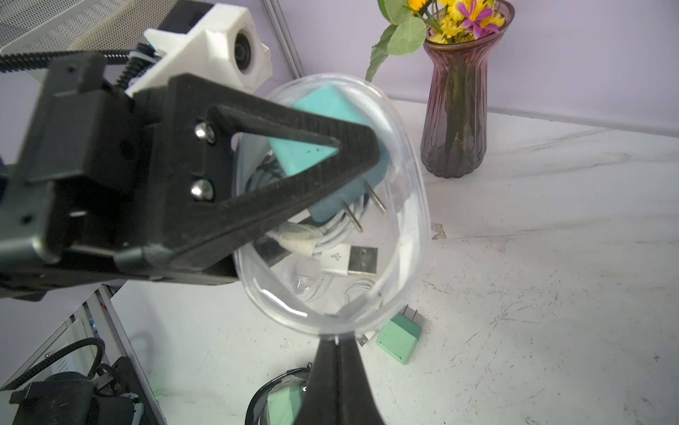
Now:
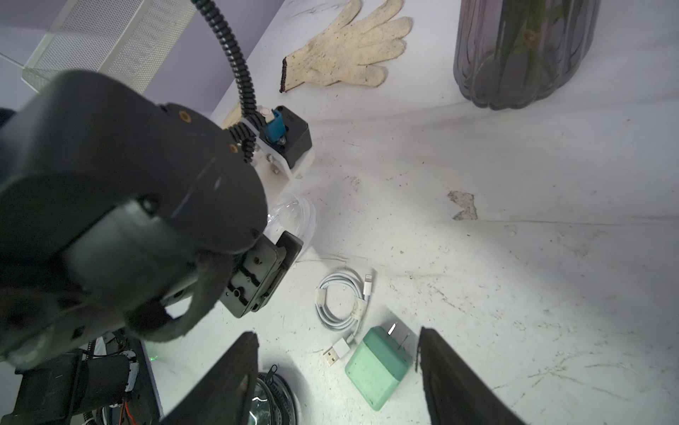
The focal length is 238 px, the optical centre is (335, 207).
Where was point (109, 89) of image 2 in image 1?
moved
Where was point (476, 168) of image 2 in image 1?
[440, 210]
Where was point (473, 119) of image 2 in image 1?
[434, 183]
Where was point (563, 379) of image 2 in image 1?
[507, 320]
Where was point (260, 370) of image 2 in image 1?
[292, 368]
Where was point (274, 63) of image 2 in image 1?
hidden
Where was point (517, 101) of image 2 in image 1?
[457, 174]
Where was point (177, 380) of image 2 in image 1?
[195, 409]
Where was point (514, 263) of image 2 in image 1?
[470, 260]
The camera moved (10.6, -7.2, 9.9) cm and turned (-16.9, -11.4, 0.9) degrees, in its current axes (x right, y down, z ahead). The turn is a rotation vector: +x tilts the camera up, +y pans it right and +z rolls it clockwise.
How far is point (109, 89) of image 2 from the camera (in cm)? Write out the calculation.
In image 1: it moved, so can't triangulate
Estimated depth ≈ 7.2 cm
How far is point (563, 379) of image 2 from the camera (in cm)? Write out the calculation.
In image 1: (507, 320)
Lens distortion: small, but non-square pixels can throw off triangulation
Estimated depth ≈ 16.8 cm
